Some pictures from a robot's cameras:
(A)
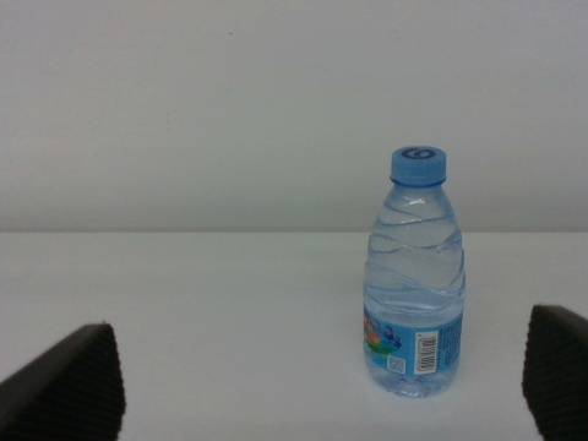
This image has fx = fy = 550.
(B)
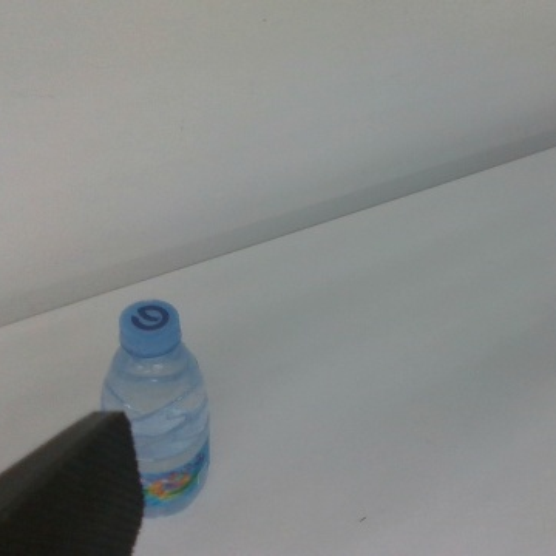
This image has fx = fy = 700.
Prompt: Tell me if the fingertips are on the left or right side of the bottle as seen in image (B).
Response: Right.

